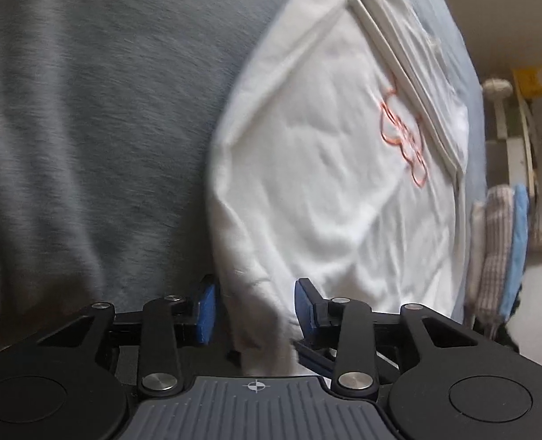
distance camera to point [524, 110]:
124.2 cm
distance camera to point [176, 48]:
15.3 cm
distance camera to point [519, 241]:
56.2 cm
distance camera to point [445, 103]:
50.4 cm
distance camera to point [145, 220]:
15.3 cm
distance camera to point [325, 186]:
24.2 cm
